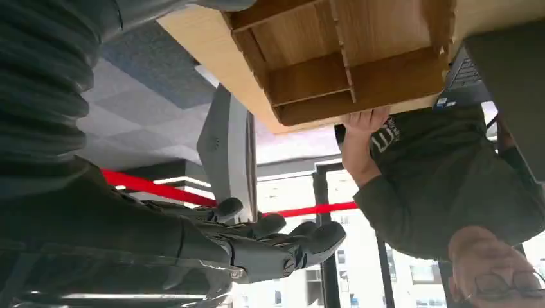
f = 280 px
Of point (186, 59) and point (414, 219), the lower depth value goes to point (414, 219).
In the real scene, the tray near (348, 71) and point (186, 59) are separated by 1.454 m, point to point.
Seen from the camera, point (118, 147) lies at a depth of 2.753 m.
Measured in 3D, the distance from point (243, 133) to point (385, 197) is 0.950 m.
The distance from the camera to the tray near (348, 71) is 0.292 m.
